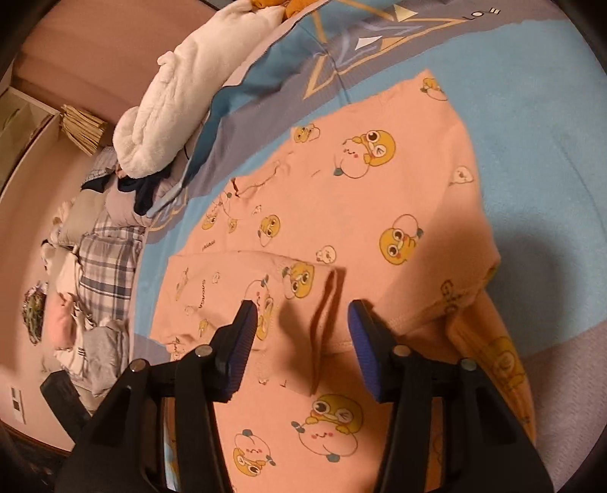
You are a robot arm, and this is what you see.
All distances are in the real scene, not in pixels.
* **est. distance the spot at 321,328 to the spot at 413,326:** 2.1 inches
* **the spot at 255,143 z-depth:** 12.1 inches
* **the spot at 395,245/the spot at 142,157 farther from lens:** The spot at 142,157
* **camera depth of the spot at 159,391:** 2.5 inches
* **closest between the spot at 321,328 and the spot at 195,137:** The spot at 321,328
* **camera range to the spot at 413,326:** 3.6 inches
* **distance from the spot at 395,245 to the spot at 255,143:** 10.6 inches
